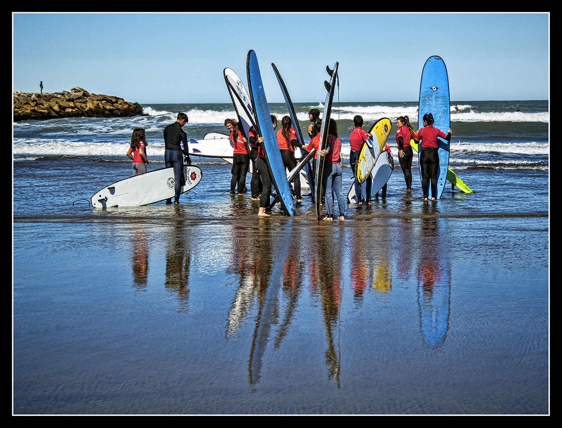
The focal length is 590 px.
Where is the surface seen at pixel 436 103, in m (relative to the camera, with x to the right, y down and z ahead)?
(3.42, -2.43, 12.91)

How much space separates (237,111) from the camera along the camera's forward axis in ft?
40.4

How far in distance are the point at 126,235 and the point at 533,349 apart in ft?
19.9

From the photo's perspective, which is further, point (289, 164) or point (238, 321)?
point (289, 164)

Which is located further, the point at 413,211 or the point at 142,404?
the point at 413,211

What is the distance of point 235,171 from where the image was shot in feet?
43.9

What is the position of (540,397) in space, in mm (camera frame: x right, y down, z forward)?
(1622, 1144, 3656)

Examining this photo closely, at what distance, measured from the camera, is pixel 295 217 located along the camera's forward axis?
33.8ft

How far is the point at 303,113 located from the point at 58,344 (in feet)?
171

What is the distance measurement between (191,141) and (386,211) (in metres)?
6.88

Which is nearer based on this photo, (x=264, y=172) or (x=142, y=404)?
(x=142, y=404)

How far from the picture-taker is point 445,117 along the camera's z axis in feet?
42.4

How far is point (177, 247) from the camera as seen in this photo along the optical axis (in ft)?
25.9

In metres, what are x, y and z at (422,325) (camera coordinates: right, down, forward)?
(1.17, 0.92, 4.86)

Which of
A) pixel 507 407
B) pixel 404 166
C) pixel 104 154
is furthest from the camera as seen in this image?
pixel 104 154

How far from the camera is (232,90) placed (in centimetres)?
1192

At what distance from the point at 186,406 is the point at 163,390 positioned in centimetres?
25

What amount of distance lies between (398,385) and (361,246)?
424 centimetres

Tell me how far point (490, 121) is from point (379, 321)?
145 feet

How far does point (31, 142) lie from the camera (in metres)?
31.7

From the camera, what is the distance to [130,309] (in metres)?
5.28

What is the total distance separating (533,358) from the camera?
4219 mm

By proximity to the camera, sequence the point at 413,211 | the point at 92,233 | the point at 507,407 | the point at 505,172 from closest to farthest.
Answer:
the point at 507,407 < the point at 92,233 < the point at 413,211 < the point at 505,172
